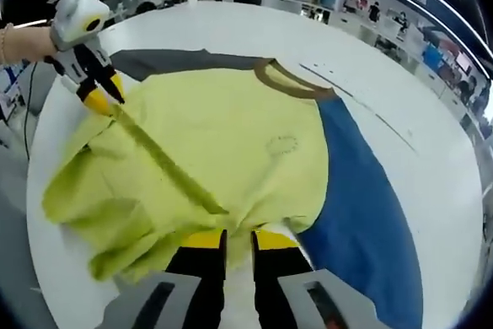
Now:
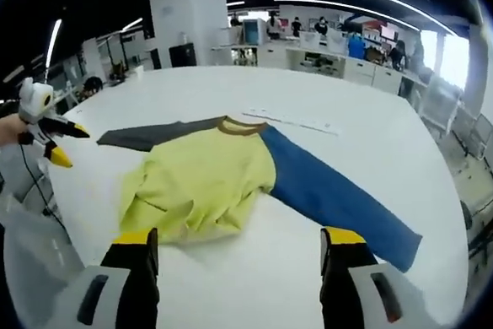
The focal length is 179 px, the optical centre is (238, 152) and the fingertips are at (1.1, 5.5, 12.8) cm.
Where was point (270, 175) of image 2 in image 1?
[316, 197]
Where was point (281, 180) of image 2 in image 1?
[329, 209]
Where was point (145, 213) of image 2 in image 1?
[89, 180]
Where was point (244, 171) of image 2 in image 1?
[273, 166]
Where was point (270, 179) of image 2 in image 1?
[311, 208]
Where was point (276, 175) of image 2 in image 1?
[325, 198]
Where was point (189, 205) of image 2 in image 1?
[131, 205]
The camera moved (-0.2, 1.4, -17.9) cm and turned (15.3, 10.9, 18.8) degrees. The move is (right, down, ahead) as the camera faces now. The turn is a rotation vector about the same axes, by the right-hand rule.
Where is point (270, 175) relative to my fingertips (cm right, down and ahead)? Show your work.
In image 1: (316, 197)
Lens distortion: small
With the camera's turn undone = (316, 197) rotated by (-15.3, -10.9, -18.8) degrees = (301, 223)
Parallax in y = 223 − 175 = 48 px
Pixels from centre = 223 − 152 = 71 px
Depth = (focal length × move down − pixels from centre × move ahead) ÷ parallax = (179 × 1.4 − 71 × (-17.9)) ÷ 48 = (250.6 − (-1270.9)) ÷ 48 = 1521.5 ÷ 48 = 31.7 cm
Right of the camera ≈ 5.8 cm
Down from the camera ≈ 4.2 cm
From the fingertips = (right, down, depth) − fingertips = (5.8, 4.2, 31.7) − (1.1, 5.5, 12.8) = (4.7, -1.3, 18.9) cm
Between the fingers? no
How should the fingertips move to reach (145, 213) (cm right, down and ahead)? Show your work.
In image 1: (89, 180)
Lens distortion: too large to triangulate
Estimated depth ≈ 28.0 cm
Right of the camera ≈ -17.0 cm
Down from the camera ≈ 11.0 cm
From the fingertips = (right, down, depth) − fingertips = (-17.0, 11.0, 28.0) − (1.1, 5.5, 12.8) = (-18.1, 5.5, 15.2) cm
Between the fingers? no
